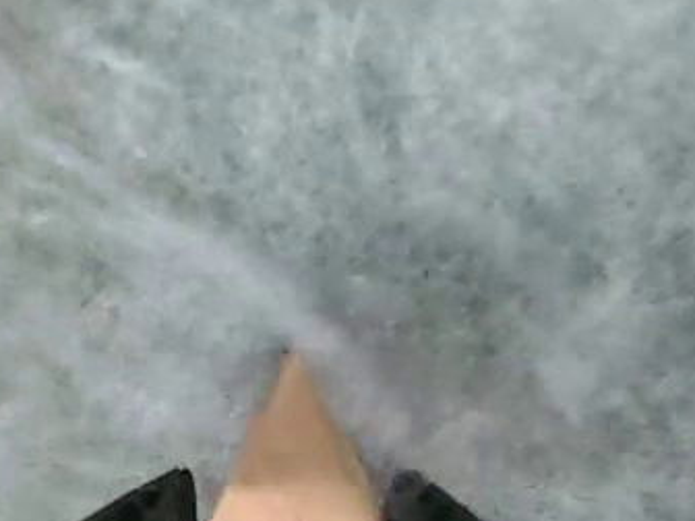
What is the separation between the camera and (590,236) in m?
0.125

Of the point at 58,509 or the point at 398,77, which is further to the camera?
the point at 58,509

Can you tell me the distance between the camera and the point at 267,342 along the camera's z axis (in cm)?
13.1

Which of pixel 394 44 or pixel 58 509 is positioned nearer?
pixel 394 44

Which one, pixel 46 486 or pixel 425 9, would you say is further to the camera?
pixel 46 486

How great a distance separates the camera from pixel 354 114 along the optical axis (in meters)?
0.119

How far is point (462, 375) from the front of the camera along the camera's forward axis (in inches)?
5.23

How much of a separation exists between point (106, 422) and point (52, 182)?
37mm

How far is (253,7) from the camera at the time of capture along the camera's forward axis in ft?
0.373

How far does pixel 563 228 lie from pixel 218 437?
0.188 feet

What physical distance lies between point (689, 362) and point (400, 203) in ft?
0.153

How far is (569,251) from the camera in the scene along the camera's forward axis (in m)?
0.126

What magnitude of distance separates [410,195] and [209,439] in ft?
0.156

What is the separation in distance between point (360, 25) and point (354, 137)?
1.3cm

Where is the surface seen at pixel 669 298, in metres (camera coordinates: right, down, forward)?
(0.043, 0.005, 0.129)

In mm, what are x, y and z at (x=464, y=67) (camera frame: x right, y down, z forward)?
(14, -23, 117)

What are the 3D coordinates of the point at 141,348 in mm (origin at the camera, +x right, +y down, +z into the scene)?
(-29, 12, 131)

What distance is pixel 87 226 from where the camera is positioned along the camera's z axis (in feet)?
0.405

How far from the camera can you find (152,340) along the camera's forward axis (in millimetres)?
130

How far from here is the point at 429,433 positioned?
0.136 meters
